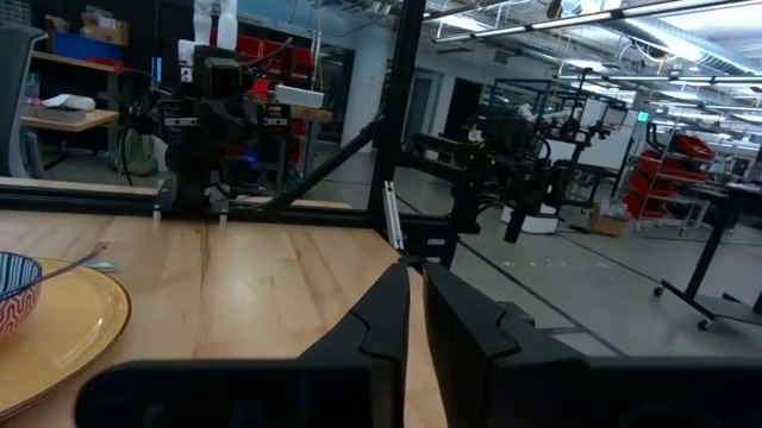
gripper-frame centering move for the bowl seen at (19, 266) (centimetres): 33 to the left and 10 down
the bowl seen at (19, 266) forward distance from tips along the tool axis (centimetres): 20
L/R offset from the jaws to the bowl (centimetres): 33 to the left
